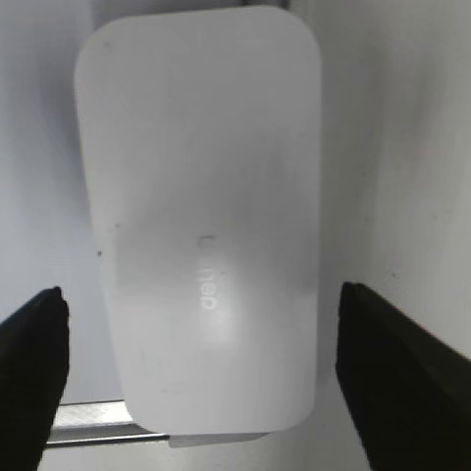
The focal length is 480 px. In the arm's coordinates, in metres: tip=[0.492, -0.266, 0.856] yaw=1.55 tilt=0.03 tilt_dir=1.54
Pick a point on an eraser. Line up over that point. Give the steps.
Eraser: at (200, 196)
Where the gripper would land: (199, 277)
Offset right in the picture ≈ 0.001 m
Offset up in the picture ≈ 0.024 m
Picture right, in the arm's axes = (cos(yaw), sin(yaw)) = (cos(1.55), sin(1.55)) = (0.021, 1.000)
Picture up, in the arm's axes = (-sin(yaw), cos(yaw)) = (-1.000, 0.021)
Move = offset right · picture right + offset up · picture up = 0.001 · (0.021, 1.000) + 0.024 · (-1.000, 0.021) = (-0.024, 0.002) m
Goal = tip + move = (0.492, -0.266) + (-0.024, 0.002) = (0.468, -0.264) m
Length of the move = √((-0.024)² + 0.002²) = 0.024 m
Lined up before moving (within 0.02 m)? 0.024 ≥ 0.02, so no
